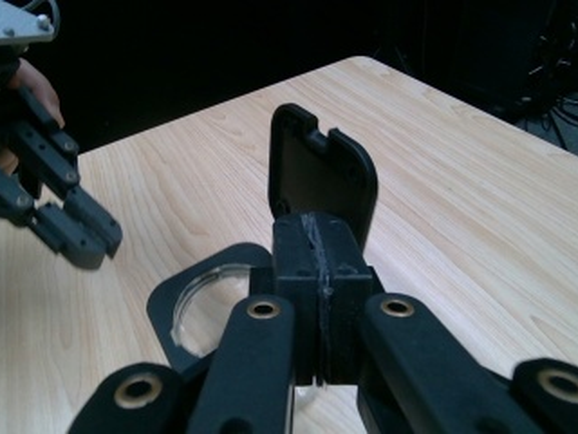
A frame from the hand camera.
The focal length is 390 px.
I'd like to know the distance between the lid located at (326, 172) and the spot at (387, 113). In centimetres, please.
Looks like 32.8 cm.
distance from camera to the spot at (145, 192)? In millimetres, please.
About 407 mm.
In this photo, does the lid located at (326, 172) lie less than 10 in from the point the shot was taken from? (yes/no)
Yes
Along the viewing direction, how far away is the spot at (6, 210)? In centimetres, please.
Close to 19.9 cm.
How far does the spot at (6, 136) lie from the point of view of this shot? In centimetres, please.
That's 21.3 cm.
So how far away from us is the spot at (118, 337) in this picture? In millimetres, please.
About 287 mm from the camera.
